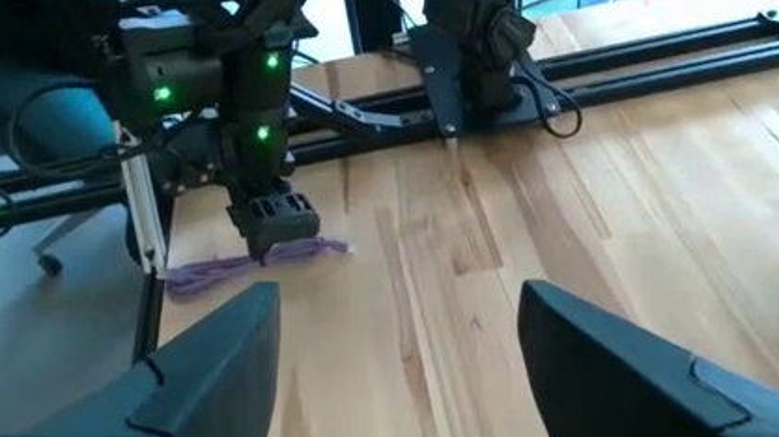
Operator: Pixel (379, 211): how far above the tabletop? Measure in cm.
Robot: 0 cm
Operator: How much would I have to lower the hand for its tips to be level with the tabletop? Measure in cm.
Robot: 35 cm
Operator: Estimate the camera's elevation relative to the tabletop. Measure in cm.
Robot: 45 cm
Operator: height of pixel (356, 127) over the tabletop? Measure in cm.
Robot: 3 cm
